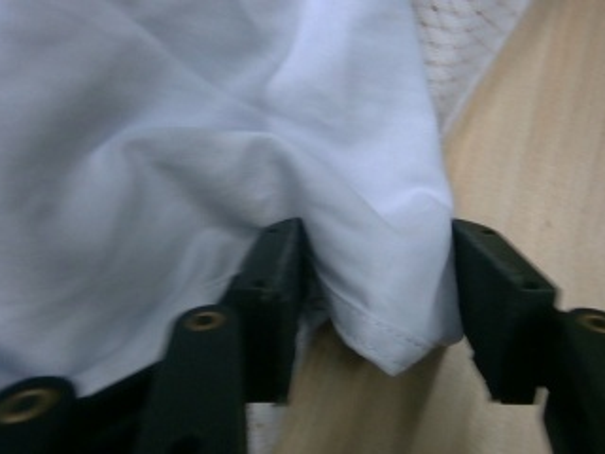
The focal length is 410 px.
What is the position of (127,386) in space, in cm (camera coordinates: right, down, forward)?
(-2.7, 2.5, 6.7)

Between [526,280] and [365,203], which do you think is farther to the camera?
[365,203]

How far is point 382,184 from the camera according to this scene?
9.9cm

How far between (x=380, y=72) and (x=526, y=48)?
0.066 m

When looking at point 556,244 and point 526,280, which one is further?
point 556,244

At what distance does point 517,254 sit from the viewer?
7.6cm

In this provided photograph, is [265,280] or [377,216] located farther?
[377,216]

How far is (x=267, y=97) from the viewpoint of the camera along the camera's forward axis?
110 mm

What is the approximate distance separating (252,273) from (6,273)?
5.9 centimetres

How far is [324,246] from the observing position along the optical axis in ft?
0.309

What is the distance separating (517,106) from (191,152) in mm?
103

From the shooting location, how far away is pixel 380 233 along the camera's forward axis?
92 millimetres

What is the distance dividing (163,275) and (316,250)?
0.119ft

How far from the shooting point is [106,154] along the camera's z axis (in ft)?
0.333

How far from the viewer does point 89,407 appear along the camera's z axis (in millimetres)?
64

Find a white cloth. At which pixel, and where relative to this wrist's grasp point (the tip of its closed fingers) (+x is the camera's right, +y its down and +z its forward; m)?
[174,142], offset (-0.050, -0.028, -0.011)

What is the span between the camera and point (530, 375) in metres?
0.070

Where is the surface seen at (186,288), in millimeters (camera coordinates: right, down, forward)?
(-27, 14, 98)
